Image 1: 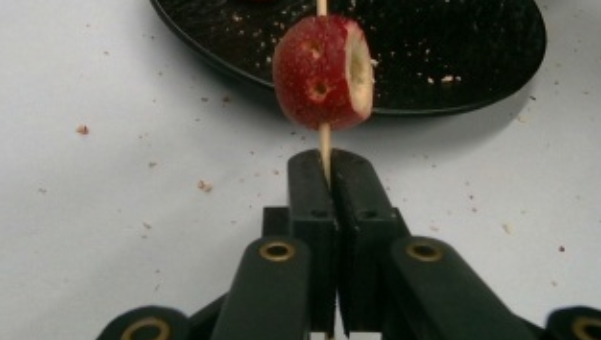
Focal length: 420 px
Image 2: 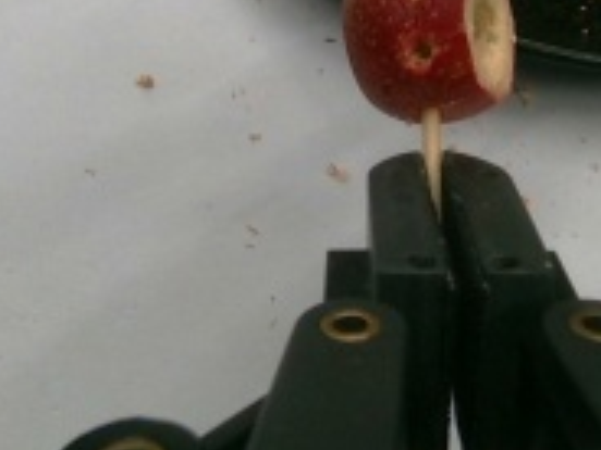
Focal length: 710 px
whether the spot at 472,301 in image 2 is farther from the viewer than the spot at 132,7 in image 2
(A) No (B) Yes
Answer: (A) No
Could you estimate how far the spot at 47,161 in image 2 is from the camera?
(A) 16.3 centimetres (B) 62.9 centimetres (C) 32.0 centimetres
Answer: (A) 16.3 centimetres
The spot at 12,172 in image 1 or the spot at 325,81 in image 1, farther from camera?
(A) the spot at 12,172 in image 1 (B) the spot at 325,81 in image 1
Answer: (A) the spot at 12,172 in image 1
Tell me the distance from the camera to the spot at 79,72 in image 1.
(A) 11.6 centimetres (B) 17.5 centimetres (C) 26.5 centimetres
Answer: (B) 17.5 centimetres
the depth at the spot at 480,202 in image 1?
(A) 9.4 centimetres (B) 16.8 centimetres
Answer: (B) 16.8 centimetres
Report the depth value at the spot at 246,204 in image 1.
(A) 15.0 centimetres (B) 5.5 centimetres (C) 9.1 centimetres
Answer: (A) 15.0 centimetres
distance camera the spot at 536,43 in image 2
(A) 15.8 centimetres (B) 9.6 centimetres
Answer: (A) 15.8 centimetres
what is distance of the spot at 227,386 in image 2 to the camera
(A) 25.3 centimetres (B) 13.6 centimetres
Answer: (B) 13.6 centimetres
